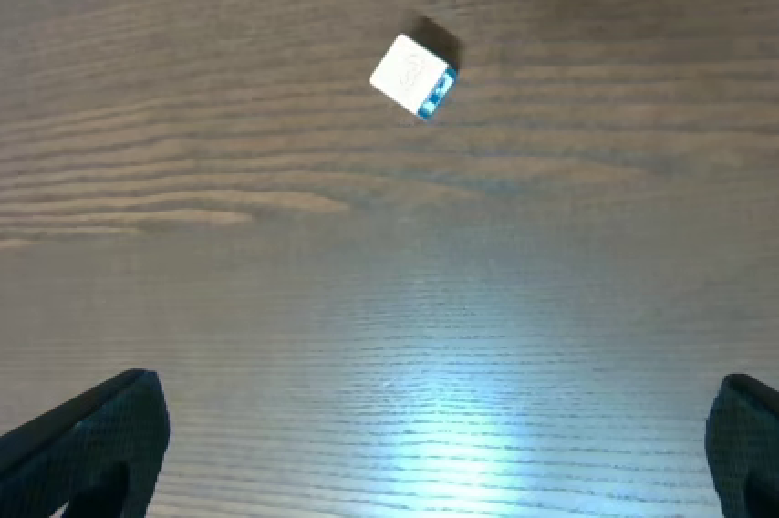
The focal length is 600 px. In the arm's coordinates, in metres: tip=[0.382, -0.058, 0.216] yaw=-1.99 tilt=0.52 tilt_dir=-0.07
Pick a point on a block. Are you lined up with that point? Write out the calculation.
Block: at (413, 75)
Where the gripper would land: (510, 271)
Gap right in the picture ≈ -0.048 m
Gap up in the picture ≈ 0.099 m
Picture right, in the arm's axes = (cos(yaw), sin(yaw)) = (cos(-1.99), sin(-1.99)) = (-0.407, -0.913)
Picture up, in the arm's axes = (-sin(yaw), cos(yaw)) = (0.913, -0.407)
Move = gap right * picture right + gap up * picture up = -0.048 * (-0.407, -0.913) + 0.099 * (0.913, -0.407) = (0.110, 0.004) m
Target = tip + move = (0.382, -0.058) + (0.110, 0.004) = (0.492, -0.054) m
Length of the move = sqrt(0.110^2 + 0.004^2) = 0.110 m
Lined up (within 0.02 m)? 0.110 >= 0.02, so no
